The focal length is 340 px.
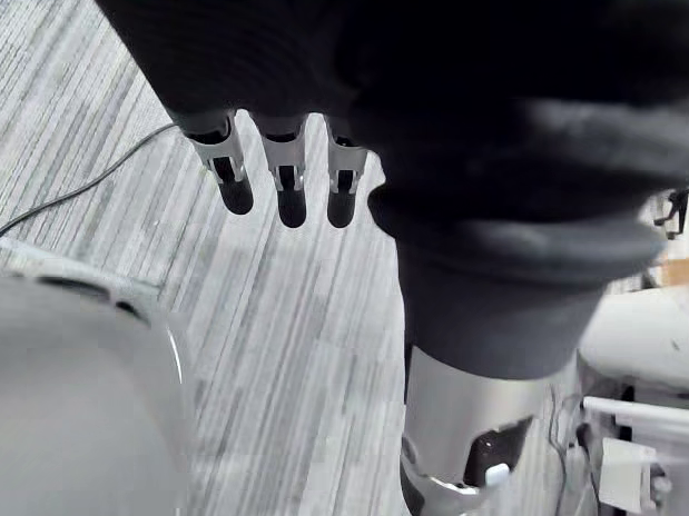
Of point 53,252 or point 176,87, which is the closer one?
point 176,87

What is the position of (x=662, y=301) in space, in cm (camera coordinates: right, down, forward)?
(117.1, 16.1, 118.0)

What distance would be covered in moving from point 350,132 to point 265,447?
26.53 inches

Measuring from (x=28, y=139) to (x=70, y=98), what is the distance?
3.19 inches

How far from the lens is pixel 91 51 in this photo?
51.3 centimetres

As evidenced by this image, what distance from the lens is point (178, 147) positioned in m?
0.565

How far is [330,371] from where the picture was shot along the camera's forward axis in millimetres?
686

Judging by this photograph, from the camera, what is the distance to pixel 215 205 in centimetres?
58.9

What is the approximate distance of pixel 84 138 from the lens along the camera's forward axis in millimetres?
502

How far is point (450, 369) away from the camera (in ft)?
0.221

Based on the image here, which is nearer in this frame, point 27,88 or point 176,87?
point 176,87

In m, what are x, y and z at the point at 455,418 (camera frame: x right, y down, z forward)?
(0.024, 0.035, 0.071)

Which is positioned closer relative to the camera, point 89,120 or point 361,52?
point 361,52

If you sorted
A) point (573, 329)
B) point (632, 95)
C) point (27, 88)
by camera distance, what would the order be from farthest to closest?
point (27, 88)
point (573, 329)
point (632, 95)

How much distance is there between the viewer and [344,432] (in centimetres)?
69.5

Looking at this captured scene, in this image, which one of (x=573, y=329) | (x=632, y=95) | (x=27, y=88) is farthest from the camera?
(x=27, y=88)

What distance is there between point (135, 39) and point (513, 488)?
1294 mm

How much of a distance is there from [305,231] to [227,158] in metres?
0.554

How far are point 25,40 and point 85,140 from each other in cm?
14.7

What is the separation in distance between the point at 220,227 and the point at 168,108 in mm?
540

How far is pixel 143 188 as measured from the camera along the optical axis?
1.763ft

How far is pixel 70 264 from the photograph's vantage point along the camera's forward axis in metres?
0.491

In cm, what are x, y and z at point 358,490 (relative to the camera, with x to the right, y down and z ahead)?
(3.1, 50.2, 70.5)
